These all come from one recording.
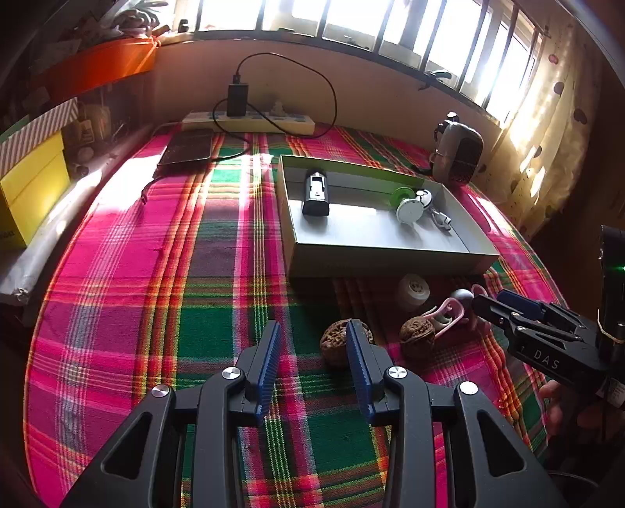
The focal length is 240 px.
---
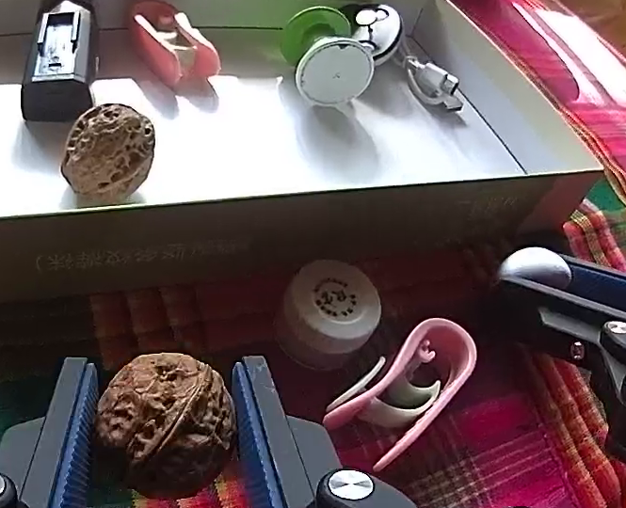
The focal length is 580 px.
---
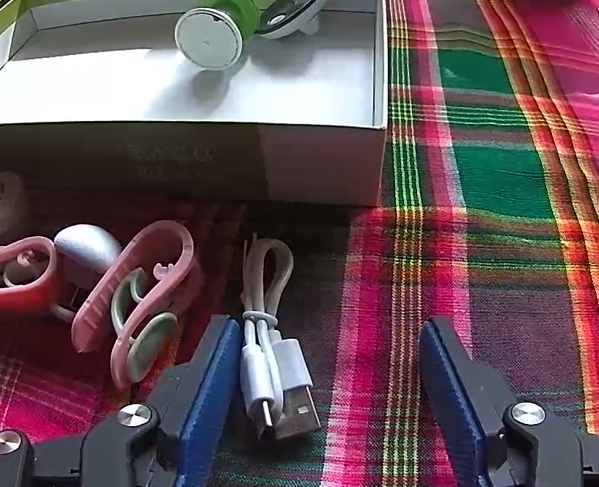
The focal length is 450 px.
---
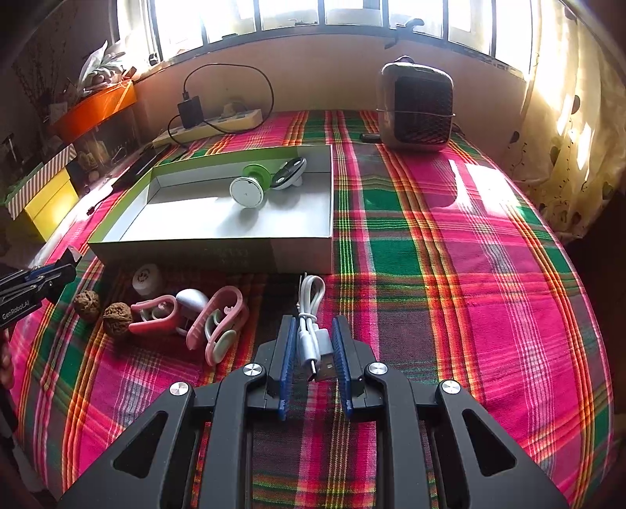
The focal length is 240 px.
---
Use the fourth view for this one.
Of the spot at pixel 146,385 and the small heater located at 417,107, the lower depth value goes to the spot at pixel 146,385.
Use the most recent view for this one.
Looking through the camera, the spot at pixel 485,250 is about 6.9 inches away.
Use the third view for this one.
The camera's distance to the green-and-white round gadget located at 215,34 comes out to 7.4 inches.
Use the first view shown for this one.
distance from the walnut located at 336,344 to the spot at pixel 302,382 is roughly 1.3 inches
